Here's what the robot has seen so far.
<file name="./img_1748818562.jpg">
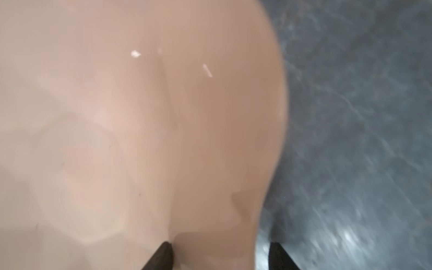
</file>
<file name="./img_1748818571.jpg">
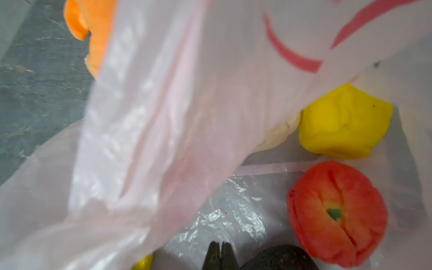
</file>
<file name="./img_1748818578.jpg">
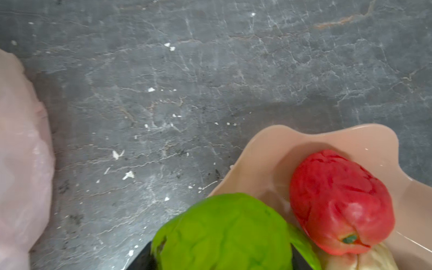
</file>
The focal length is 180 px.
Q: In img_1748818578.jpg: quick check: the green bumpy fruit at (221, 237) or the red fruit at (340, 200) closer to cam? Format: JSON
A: {"result": "green bumpy fruit"}
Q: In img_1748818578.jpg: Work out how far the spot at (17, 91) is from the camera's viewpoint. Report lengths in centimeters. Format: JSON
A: {"result_cm": 16.1}
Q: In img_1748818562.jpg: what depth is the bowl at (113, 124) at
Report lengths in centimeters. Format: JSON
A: {"result_cm": 9.9}
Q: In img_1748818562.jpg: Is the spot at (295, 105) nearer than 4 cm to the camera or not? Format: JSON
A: {"result": false}
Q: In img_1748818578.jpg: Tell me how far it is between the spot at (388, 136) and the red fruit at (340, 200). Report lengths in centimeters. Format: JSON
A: {"result_cm": 7.8}
